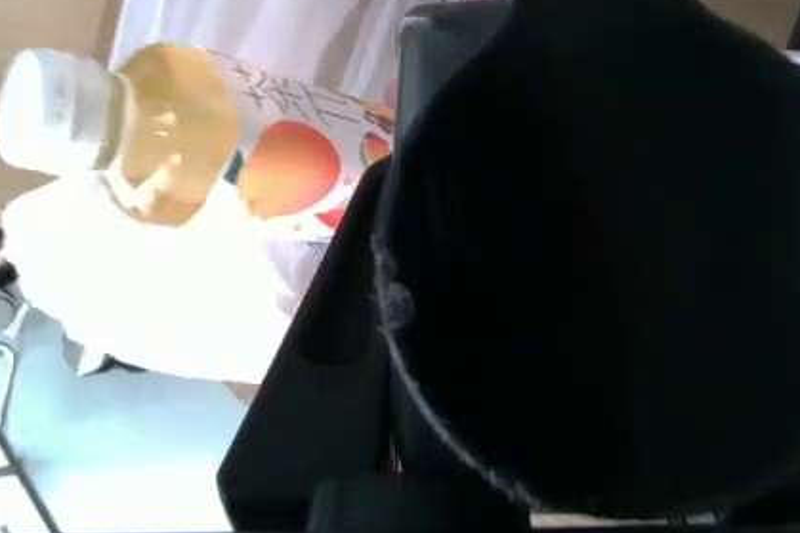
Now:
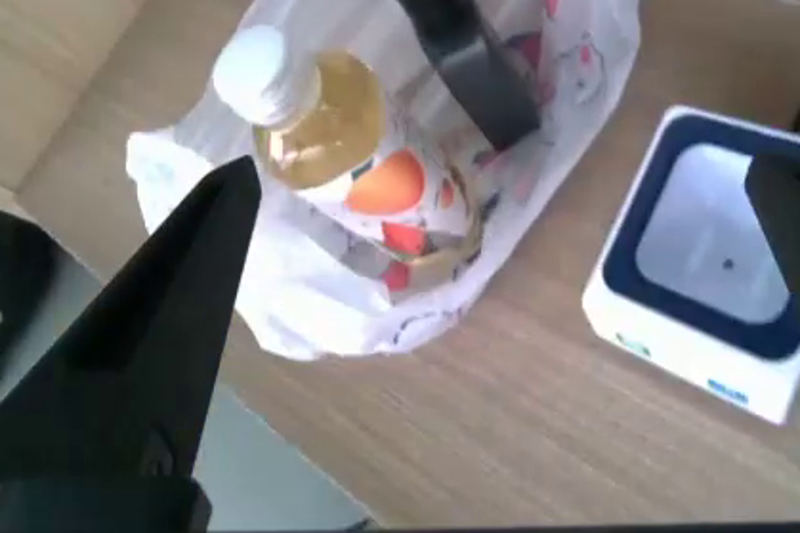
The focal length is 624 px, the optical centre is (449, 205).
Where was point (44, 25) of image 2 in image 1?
[17, 47]
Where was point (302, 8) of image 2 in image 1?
out of view
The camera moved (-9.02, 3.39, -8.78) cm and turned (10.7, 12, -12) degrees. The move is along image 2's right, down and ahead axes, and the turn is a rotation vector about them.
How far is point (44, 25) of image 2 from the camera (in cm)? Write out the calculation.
Match in image 1: (17, 47)
Lens distortion: small
Corrected for the turn = (17, 47) rotated by (-10.7, -12, 12) degrees = (-144, 37)
Parallax in x = -144 - 44 = -188 px
Pixels from centre = -144 - 449 = -593 px
Depth = (focal length * move right - pixels from centre * move ahead) / parallax = (624 * (-9.02) - (-593) * (-8.78)) / (-188) = (-5628.48 - 5206.54) / (-188) = -10835.02 / (-188) = 57.6 cm
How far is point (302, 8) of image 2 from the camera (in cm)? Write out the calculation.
Match in image 1: out of view, so can't triangulate
Depth by eye: about 39.8 cm
